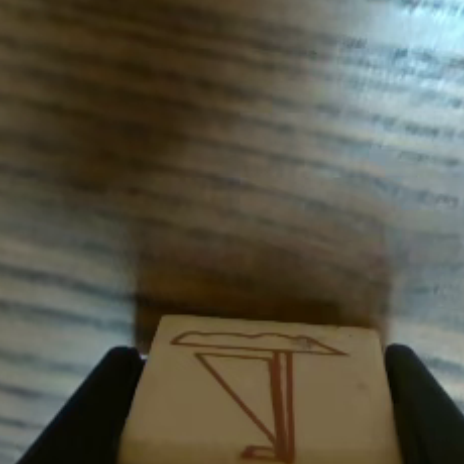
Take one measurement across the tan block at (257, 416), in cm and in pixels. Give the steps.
Real span: about 3.0 cm
Opposite edges: (130, 416), (392, 416)
Span in the image = 392 - 130 = 262 px
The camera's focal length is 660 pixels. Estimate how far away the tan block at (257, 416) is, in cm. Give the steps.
Distance from the camera = focal length * real span / span in the image = 660 * 3.0 / 262 = 7.6 cm
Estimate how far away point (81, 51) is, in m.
0.091
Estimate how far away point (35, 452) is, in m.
0.064
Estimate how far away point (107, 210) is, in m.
0.098
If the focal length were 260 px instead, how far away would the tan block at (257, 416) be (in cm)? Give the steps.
Distance from the camera = focal length * real span / span in the image = 260 * 3.0 / 262 = 3.0 cm
